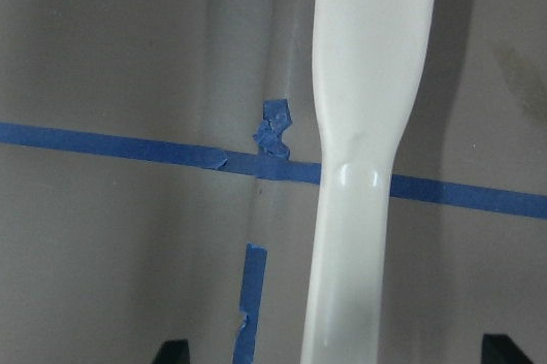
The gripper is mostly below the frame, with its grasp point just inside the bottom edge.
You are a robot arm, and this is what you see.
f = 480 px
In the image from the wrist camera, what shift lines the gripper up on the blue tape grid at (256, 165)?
0.030 m left, then 0.055 m up
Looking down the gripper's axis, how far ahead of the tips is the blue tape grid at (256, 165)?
0.063 m
